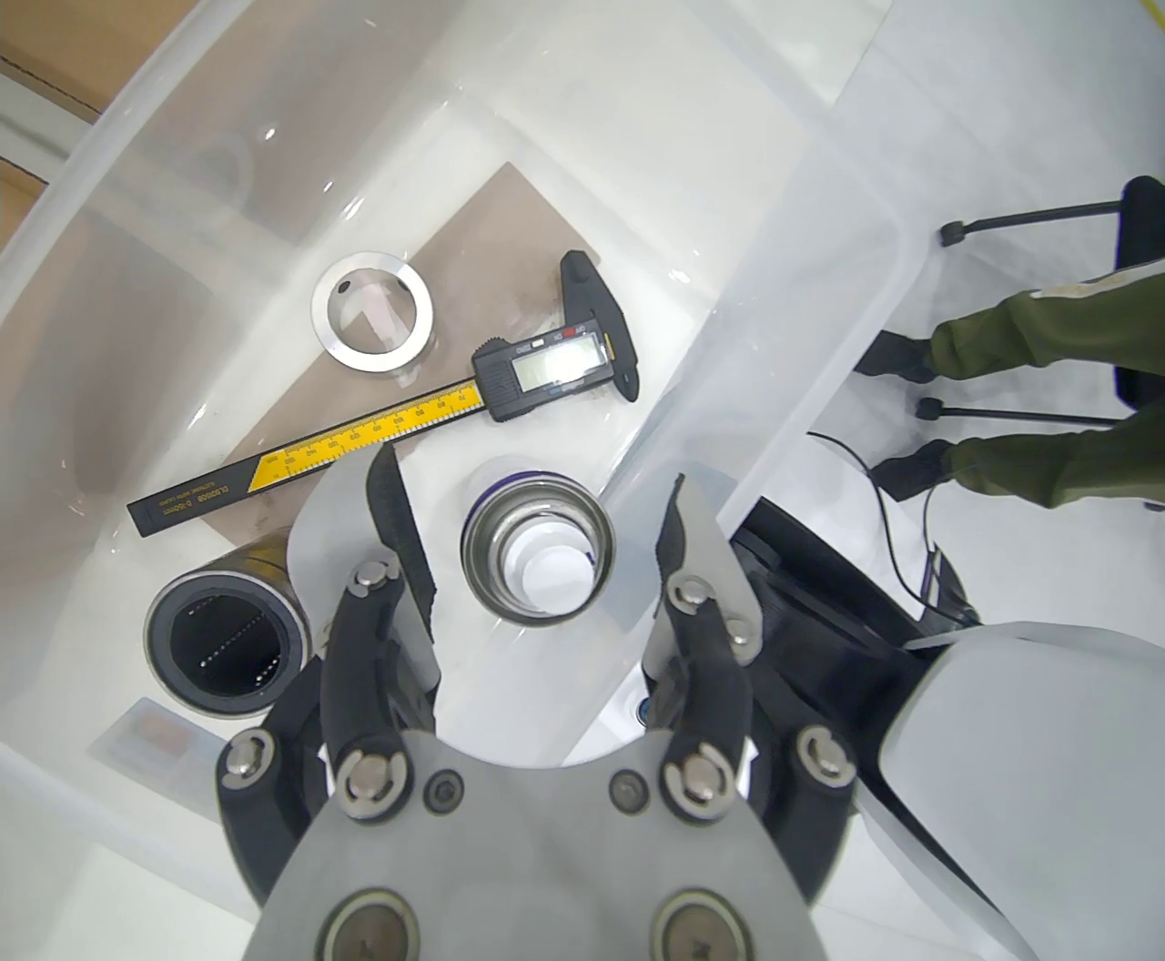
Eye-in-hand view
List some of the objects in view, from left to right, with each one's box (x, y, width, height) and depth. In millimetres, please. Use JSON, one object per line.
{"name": "clear plastic bin", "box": [0, 0, 927, 915], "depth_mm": 129}
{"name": "black digital caliper", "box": [128, 250, 511, 286], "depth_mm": 194}
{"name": "black cylindrical container", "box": [145, 531, 165, 186], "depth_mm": 140}
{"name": "silver metal ring", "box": [310, 252, 123, 121], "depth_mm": 183}

